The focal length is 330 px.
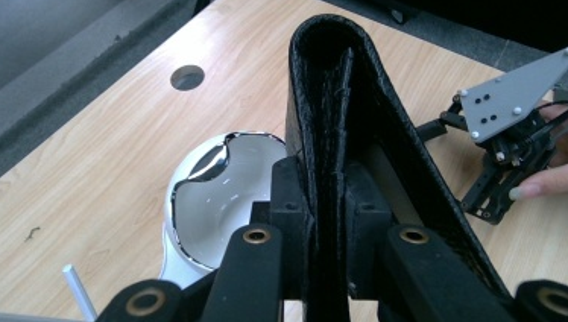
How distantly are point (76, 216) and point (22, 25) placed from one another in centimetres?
154.2

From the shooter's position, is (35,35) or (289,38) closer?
(289,38)

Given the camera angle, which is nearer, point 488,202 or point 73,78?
point 488,202

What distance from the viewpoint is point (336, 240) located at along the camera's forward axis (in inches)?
3.30

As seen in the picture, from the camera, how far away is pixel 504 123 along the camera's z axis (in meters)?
0.267

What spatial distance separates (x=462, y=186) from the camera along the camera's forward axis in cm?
37.5

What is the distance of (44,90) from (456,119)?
1.428 m

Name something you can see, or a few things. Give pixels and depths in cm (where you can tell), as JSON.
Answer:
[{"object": "folded black leather wallet", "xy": [340, 120]}, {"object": "white glossy dish", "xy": [219, 195], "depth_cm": 34.1}]

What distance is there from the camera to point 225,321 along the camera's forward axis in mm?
52

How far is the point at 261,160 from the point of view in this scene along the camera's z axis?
0.335m

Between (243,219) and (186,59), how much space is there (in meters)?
0.275

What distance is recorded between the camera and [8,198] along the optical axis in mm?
393

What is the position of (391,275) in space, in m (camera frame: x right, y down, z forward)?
(0.023, 0.025, 0.070)

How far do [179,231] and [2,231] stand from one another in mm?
262

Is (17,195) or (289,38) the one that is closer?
(17,195)

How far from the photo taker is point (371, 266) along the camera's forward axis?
0.080 m

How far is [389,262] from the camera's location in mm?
70

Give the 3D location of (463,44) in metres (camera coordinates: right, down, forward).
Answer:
(0.715, -0.462, 1.311)
